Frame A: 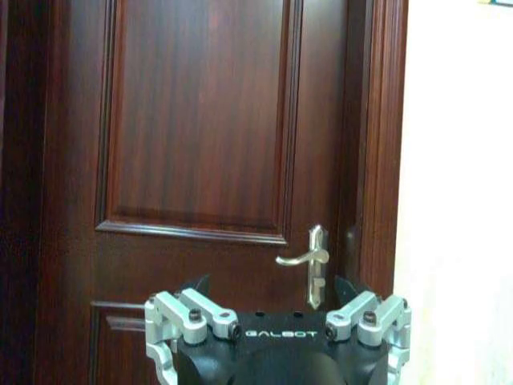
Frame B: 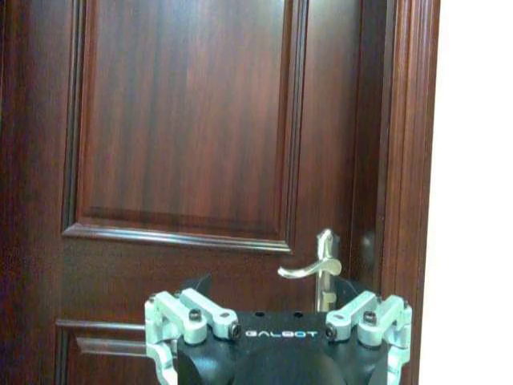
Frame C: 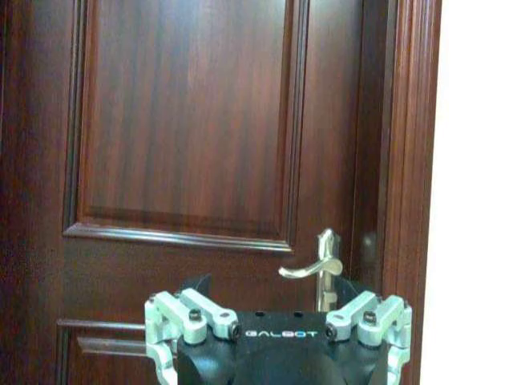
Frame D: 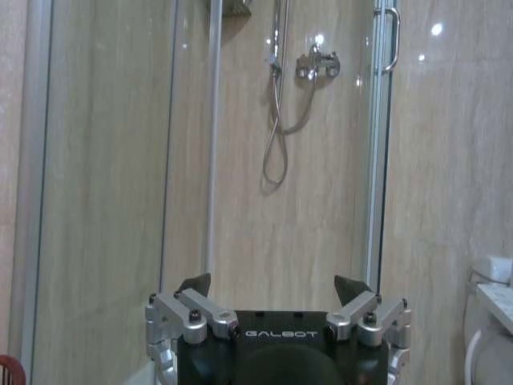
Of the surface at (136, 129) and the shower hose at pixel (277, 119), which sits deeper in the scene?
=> The shower hose at pixel (277, 119).
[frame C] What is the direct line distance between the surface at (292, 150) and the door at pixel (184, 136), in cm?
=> About 21.1 cm.
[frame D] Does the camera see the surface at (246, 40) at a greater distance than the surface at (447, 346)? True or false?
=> True.
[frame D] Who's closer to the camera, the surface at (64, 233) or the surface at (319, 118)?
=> The surface at (64, 233).
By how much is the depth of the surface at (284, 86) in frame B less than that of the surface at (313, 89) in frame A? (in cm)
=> 9.9 cm.
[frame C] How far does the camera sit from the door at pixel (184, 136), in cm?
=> About 51.1 cm.
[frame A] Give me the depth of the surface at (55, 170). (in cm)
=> About 59.1 cm.
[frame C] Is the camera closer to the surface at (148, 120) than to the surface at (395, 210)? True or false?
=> False.
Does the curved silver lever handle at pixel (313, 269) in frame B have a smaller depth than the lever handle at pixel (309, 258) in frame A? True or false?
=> True.
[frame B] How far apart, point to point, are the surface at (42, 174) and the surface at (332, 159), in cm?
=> About 55.8 cm.
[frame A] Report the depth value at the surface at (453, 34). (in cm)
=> About 55.2 cm.
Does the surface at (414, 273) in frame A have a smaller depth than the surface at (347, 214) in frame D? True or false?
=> True.
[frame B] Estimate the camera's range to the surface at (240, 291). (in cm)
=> About 50.2 cm.
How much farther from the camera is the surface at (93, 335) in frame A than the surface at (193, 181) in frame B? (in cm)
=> 8.5 cm.
